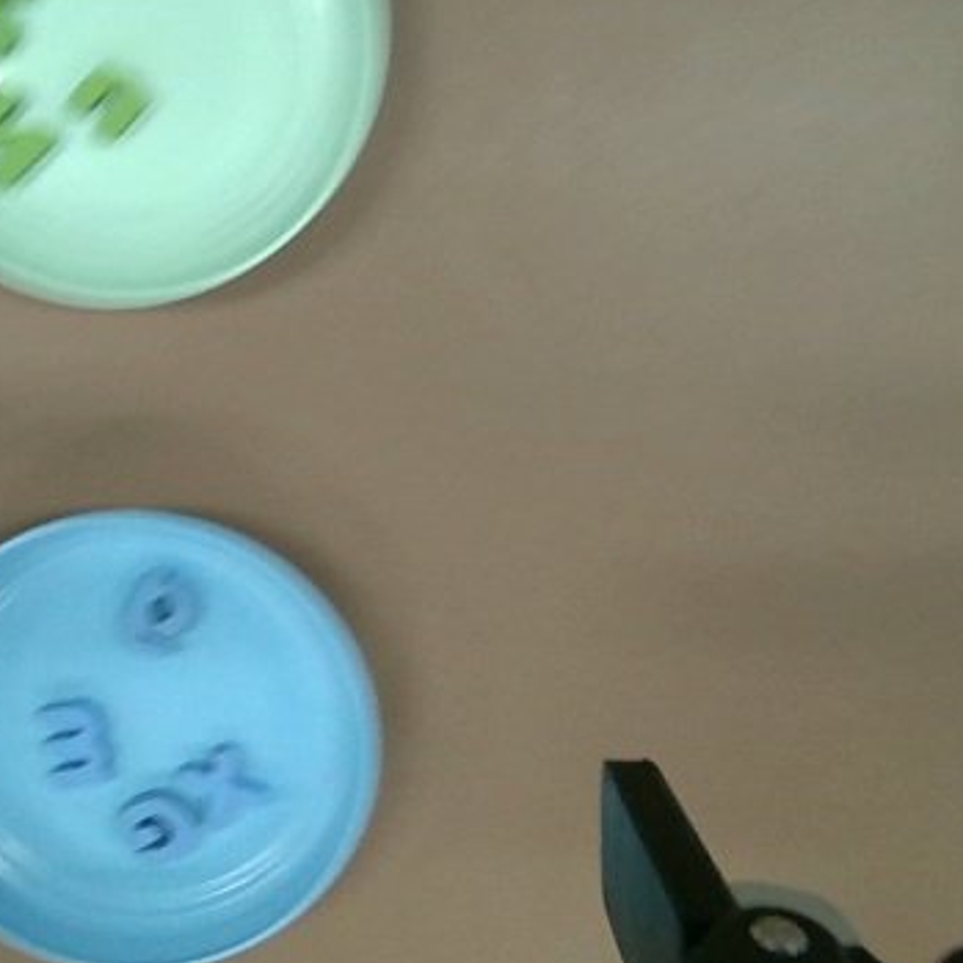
**Does aligning the hand with the blue plate at pixel (150, 696) involve moving right?
Options: No | Yes**
No

**Tool tip moves 70 cm along its heading. Still short of the blue plate at pixel (150, 696) afterwards?
Options: Yes | No**
No

